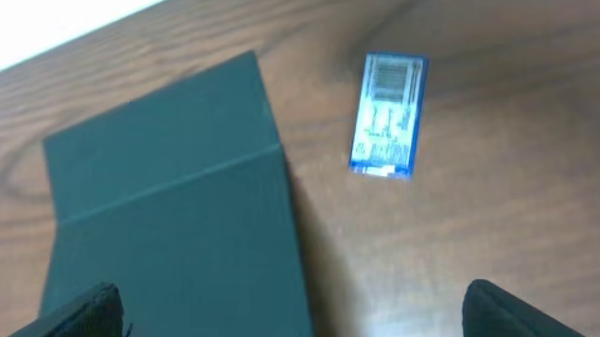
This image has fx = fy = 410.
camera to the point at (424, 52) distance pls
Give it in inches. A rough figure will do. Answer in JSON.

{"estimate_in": 11}

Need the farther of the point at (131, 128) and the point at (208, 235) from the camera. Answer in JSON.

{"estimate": "point at (131, 128)"}

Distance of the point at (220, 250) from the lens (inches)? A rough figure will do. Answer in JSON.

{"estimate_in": 10}

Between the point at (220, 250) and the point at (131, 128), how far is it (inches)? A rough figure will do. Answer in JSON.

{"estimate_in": 5}

